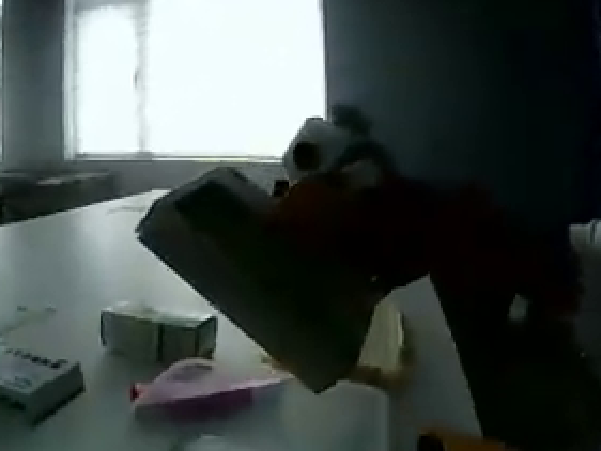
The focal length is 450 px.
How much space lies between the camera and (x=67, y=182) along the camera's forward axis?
2.502 meters

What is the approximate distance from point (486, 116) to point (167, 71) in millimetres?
1954

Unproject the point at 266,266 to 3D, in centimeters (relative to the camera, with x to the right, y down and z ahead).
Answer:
(-1.7, 2.0, 22.4)

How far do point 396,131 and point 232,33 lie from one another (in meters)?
1.144

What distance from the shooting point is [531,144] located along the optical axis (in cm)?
231.9

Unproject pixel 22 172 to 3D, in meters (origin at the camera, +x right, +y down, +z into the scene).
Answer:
(-2.050, -0.418, 2.912)

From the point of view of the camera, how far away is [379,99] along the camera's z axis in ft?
8.070

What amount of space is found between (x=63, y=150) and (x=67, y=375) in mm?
2954

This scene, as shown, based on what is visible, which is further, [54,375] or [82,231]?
[82,231]

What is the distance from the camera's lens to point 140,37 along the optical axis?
2677mm

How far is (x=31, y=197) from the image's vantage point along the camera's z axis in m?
2.589

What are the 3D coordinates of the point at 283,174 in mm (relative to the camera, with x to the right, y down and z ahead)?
(-96, -296, 2637)

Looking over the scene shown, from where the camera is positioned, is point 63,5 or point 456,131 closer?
point 456,131

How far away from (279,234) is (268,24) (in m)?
2.603

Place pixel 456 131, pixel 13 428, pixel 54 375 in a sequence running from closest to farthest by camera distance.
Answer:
1. pixel 13 428
2. pixel 54 375
3. pixel 456 131

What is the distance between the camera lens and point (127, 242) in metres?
1.042

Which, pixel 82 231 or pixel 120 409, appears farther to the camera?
pixel 82 231

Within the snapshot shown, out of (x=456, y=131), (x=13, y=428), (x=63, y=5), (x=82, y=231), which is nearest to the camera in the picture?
(x=13, y=428)

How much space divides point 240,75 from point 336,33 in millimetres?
644

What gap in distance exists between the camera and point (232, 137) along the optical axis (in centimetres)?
270.7

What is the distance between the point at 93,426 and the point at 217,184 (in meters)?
0.257

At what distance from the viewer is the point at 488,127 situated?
7.730ft

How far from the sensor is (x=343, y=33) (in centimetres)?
243.2
